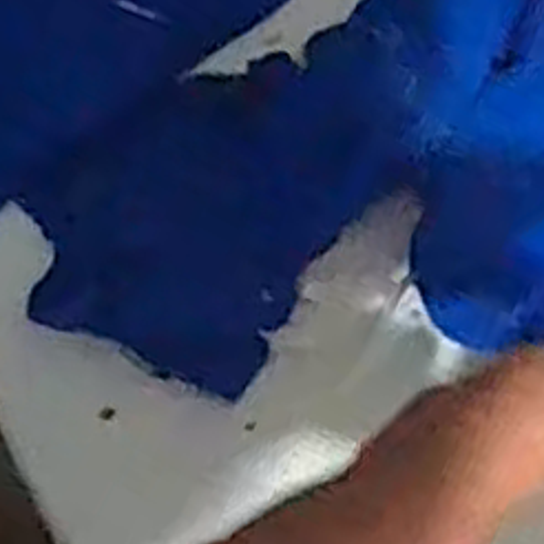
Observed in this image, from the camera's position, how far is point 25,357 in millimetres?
447

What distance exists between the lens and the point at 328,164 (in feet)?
1.541

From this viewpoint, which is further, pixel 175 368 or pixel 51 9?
pixel 51 9

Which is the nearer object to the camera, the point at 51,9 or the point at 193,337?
the point at 193,337

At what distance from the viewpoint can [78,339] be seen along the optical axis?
0.449 m

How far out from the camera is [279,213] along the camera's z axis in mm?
466

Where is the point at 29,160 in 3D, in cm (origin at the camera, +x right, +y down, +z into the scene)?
(-8.1, -3.8, 47.8)

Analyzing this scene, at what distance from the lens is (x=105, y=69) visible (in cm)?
49.1

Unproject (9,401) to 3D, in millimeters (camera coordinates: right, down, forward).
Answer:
(-82, 41, 446)

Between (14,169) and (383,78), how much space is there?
128 mm

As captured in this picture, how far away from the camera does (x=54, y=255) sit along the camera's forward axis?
1.511 feet

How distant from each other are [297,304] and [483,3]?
5.04 inches

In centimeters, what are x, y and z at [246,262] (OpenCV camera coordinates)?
(-0.8, -0.3, 45.8)

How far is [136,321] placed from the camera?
0.451 meters

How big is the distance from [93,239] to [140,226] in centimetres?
1.6

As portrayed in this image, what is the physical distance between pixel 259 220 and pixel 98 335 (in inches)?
2.57

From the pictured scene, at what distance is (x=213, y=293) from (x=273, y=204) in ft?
0.122

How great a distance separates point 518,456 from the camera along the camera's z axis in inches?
9.11

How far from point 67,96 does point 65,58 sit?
0.015 m

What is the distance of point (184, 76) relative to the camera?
48.8 cm
